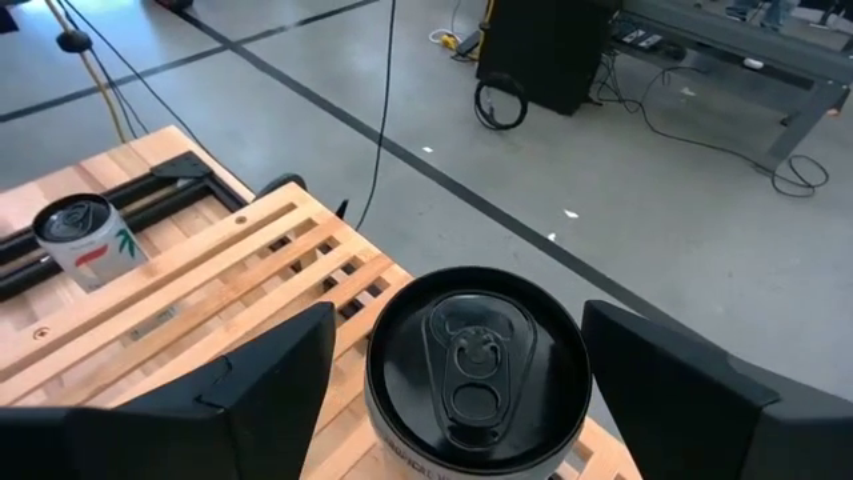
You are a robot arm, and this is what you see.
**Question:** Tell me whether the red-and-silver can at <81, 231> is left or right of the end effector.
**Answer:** Left.

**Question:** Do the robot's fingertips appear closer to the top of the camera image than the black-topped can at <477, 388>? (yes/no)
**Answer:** Yes.

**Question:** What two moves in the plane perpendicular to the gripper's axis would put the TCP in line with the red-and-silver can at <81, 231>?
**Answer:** Move the gripper 28.3 cm left and 5.4 cm down.

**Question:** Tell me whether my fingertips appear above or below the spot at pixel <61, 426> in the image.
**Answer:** The fingertips appear above the spot at pixel <61, 426> in the image.

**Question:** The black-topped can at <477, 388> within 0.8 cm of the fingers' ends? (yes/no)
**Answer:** No.

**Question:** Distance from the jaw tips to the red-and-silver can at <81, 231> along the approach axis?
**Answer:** Around 22.5 cm forward.

